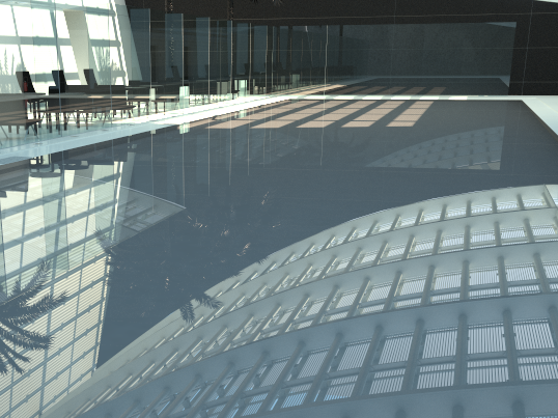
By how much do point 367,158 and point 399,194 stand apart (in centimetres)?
415

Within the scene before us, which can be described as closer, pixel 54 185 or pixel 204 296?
pixel 204 296

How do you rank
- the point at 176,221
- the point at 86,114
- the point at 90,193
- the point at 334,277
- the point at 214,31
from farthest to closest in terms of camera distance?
the point at 214,31, the point at 86,114, the point at 90,193, the point at 176,221, the point at 334,277

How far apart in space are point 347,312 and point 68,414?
2.35 metres

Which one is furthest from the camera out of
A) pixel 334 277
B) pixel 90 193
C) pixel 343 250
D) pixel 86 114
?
pixel 86 114

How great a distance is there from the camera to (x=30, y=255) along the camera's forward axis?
24.5ft

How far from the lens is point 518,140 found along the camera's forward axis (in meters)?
18.6

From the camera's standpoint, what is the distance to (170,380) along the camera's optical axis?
14.8 ft

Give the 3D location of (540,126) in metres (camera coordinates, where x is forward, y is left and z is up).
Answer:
(22.52, -5.99, 1.79)

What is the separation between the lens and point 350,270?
7111mm

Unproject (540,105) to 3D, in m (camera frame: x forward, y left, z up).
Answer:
(31.51, -8.33, 3.15)

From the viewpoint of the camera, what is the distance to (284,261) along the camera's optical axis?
24.2 ft

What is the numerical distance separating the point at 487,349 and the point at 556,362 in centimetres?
38

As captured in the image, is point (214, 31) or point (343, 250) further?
point (214, 31)

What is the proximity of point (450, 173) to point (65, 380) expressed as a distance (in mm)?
9568

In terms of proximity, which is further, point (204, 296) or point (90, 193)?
point (90, 193)

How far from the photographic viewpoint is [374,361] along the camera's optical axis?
4890mm

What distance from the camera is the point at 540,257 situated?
767cm

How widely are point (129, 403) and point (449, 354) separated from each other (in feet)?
6.14

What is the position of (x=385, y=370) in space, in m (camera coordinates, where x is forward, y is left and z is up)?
(4.74, -0.56, -0.84)

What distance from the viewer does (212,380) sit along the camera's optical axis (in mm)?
4521

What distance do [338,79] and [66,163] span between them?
993 inches

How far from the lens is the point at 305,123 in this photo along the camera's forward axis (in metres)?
23.3
